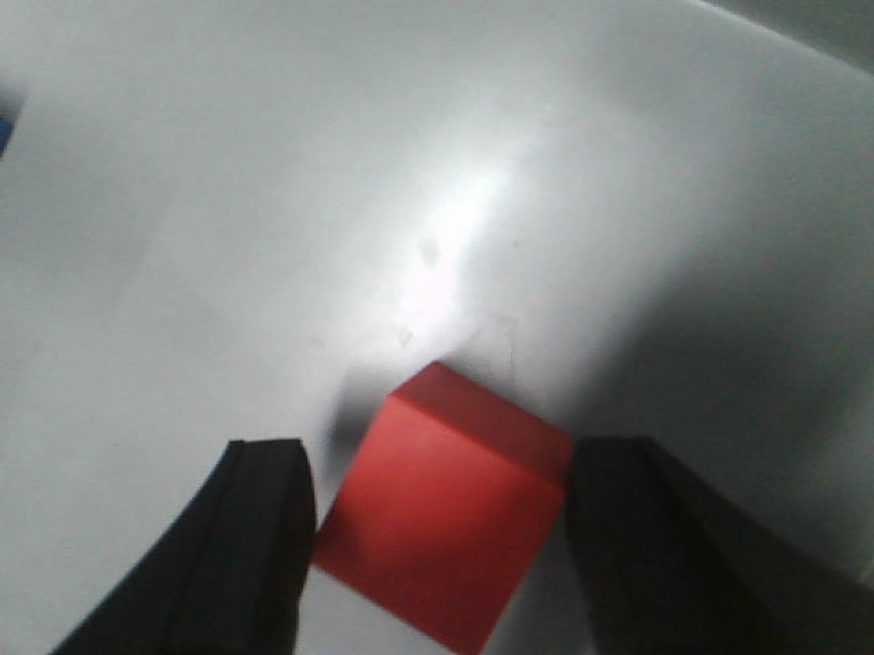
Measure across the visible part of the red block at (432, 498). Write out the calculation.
Actual size ≈ 3.4 cm
Edge pixels: (355, 454), (533, 556)
Apparent size = √((533 - 355)² + (556 - 454)²) = 205 px
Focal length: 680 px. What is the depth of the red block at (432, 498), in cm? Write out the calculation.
Depth = focal length × actual size / apparent size = 680 × 3.4 / 205 = 11.3 cm
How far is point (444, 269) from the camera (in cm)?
14.9
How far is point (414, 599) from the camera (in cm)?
11.2
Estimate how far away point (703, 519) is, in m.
0.086
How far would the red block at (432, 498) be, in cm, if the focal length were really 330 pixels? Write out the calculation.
Depth = focal length × actual size / apparent size = 330 × 3.4 / 205 = 5.5 cm
